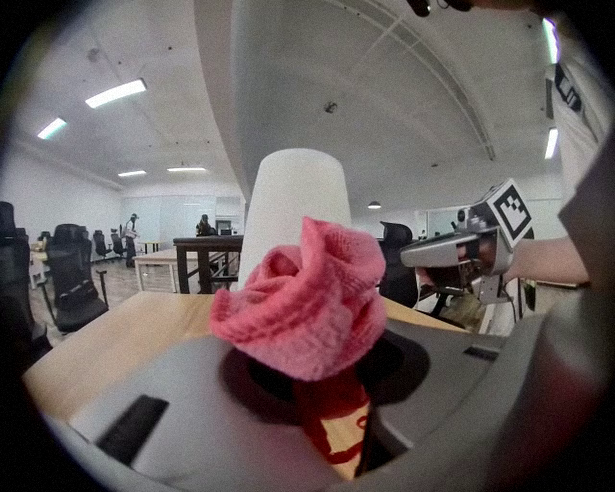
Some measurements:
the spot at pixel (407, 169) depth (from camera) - 12.5ft
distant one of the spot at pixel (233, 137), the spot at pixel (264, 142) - the spot at pixel (264, 142)
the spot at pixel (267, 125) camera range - 8.2ft
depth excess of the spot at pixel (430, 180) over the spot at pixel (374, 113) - 5.4ft
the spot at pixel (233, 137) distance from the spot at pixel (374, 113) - 8.3ft
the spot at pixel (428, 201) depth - 13.6ft
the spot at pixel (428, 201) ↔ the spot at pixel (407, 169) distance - 4.4ft
